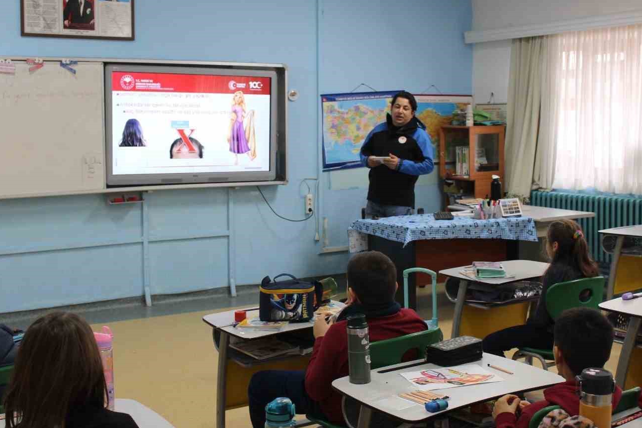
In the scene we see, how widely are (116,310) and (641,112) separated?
192 inches

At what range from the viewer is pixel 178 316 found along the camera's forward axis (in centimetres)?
607

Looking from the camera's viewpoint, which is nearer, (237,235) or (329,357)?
(329,357)

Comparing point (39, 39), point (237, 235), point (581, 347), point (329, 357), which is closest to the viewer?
point (581, 347)

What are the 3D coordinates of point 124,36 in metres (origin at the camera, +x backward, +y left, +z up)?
(-6.11, 1.58, 1.42)

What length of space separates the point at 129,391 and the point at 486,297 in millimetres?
2071

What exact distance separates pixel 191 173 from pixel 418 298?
2201 millimetres

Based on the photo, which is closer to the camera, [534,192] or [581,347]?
[581,347]

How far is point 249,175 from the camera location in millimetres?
6771

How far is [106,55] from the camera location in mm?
6057

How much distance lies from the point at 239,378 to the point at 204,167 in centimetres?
334

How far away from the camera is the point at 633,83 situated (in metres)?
6.94

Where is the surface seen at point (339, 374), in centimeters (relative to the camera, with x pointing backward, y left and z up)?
(-265, -6, -55)

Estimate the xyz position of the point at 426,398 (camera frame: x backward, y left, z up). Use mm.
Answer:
(-2275, -311, -545)

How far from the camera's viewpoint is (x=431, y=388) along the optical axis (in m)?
2.37

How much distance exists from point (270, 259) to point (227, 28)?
6.94 feet

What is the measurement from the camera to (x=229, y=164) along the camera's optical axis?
6661 mm

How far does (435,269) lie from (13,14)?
3.71 metres

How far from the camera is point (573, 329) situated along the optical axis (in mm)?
2226

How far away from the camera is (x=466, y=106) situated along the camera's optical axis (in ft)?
26.8

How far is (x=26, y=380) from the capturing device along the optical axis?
1.63 m

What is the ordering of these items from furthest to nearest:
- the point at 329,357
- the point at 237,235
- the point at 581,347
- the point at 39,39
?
the point at 237,235 > the point at 39,39 > the point at 329,357 > the point at 581,347

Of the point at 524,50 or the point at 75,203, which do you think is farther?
the point at 524,50
